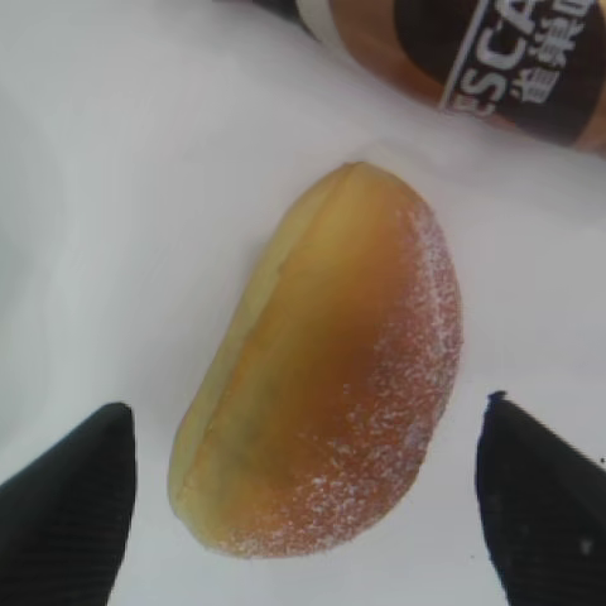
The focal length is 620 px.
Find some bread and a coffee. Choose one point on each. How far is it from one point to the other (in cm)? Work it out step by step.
Bread: pixel (325, 380), depth: about 14.0 cm
Coffee: pixel (520, 65), depth: about 13.0 cm
Offset in the image plane: about 7.9 cm
Depth offset = 14.0 - 13.0 = 1.0 cm
Total distance = sqrt(offset in the image plane^2 + depth offset^2) = sqrt(7.9^2 + 1.0^2) = 8.0 cm
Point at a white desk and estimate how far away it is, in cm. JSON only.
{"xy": [54, 190], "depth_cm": 20.5}
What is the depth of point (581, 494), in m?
0.084
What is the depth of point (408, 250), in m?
0.142
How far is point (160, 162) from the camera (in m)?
0.198
